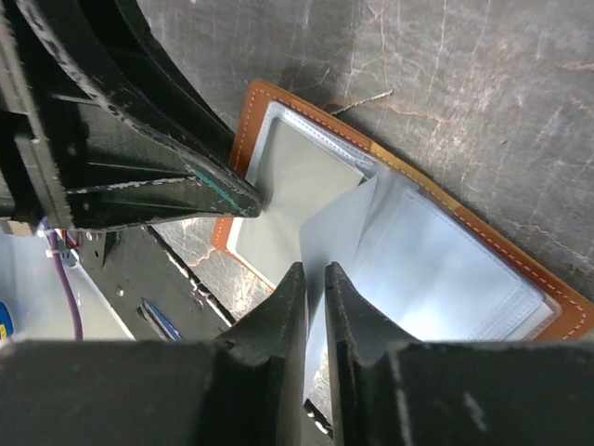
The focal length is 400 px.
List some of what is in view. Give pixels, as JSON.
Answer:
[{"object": "clear inner sleeve", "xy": [337, 231]}]

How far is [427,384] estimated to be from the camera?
31 millimetres

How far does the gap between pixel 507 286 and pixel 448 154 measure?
5.2 cm

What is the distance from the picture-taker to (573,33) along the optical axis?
4.50 inches

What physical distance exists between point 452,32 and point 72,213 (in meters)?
0.16

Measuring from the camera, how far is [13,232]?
0.16 meters

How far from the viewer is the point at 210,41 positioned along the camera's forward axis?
0.22 metres

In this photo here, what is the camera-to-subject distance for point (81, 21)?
0.410 feet

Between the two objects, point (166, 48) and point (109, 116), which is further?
point (166, 48)

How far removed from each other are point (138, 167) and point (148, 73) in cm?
3.8

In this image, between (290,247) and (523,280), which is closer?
(523,280)

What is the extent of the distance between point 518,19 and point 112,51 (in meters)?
0.14

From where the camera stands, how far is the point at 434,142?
0.491 feet

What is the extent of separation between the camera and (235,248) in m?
0.23

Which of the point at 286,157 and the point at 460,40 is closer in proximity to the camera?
the point at 460,40

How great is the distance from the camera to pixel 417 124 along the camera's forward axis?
0.15m

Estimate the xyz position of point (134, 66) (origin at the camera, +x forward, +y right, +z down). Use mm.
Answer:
(162, -64, -62)

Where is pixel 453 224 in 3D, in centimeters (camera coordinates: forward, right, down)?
(14.4, 5.8, 0.1)
